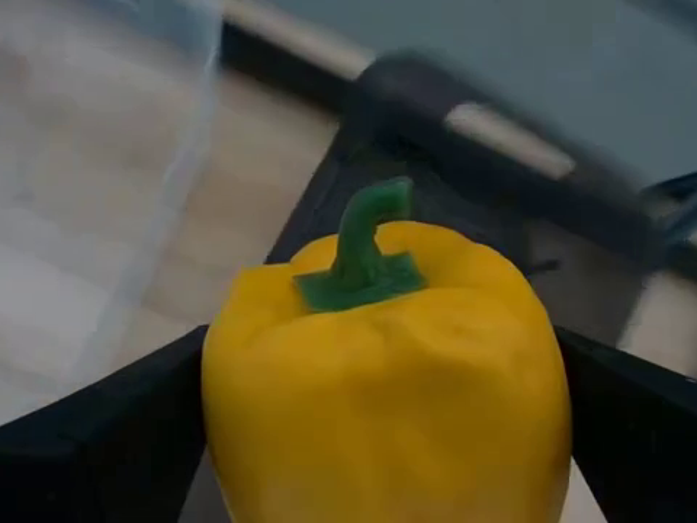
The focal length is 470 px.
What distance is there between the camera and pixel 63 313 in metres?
0.231

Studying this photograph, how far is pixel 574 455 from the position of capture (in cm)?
9.4

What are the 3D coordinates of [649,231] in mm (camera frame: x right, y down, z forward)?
(123, -12, 193)

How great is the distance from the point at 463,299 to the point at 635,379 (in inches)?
1.21

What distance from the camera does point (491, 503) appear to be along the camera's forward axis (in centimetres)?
7.5

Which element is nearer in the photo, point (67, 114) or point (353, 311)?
point (353, 311)

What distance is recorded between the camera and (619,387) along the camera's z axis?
0.080 metres

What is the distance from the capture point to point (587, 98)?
0.919ft

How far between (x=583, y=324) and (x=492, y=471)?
0.147 meters

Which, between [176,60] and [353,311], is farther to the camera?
[176,60]

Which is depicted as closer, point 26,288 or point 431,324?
point 431,324

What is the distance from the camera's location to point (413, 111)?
0.196 m

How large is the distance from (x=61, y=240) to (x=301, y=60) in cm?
15.3

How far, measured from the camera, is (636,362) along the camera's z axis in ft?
0.286

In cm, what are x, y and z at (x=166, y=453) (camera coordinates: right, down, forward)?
(-3.1, 3.2, 7.8)

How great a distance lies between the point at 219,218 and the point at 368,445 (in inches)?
7.58

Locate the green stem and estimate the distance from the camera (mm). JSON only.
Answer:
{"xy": [366, 249], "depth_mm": 88}

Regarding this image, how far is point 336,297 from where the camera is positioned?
8.7cm

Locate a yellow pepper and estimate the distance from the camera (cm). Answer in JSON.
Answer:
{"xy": [389, 379], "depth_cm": 7.3}
